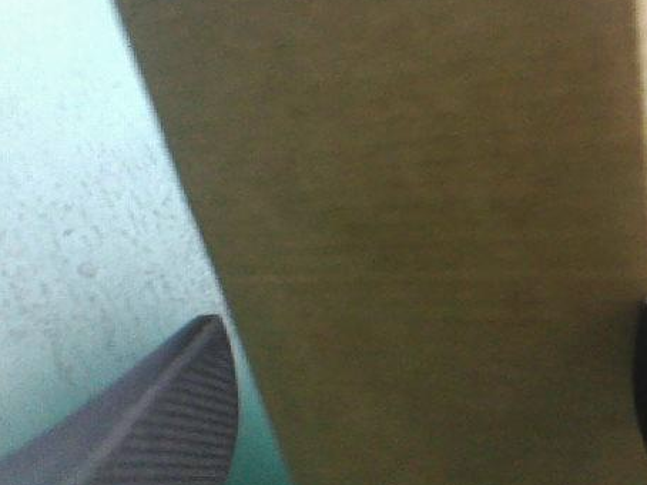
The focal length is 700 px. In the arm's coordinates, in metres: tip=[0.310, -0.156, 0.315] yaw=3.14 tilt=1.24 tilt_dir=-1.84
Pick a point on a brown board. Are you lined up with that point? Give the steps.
Brown board: at (432, 150)
Going straight down, the gripper lands: below the image
Gap right in the image ≈ -0.015 m
Gap up in the image ≈ 0.024 m
Image right, in the arm's axes = (cos(yaw), sin(yaw)) = (cos(3.14), sin(3.14)) = (-1.000, 0.002)
Image up, in the arm's axes = (-sin(yaw), cos(yaw)) = (-0.002, -1.000)
Move = gap right × image right + gap up × image up = -0.015 × (-1.000, 0.002) + 0.024 × (-0.002, -1.000) = (0.015, -0.024) m
Target = tip + move = (0.310, -0.156) + (0.015, -0.024) = (0.325, -0.180) m
Distance to move = √(0.015² + (-0.024)²) = 0.028 m
Lined up (within 0.02 m)? 0.028 ≥ 0.02, so no
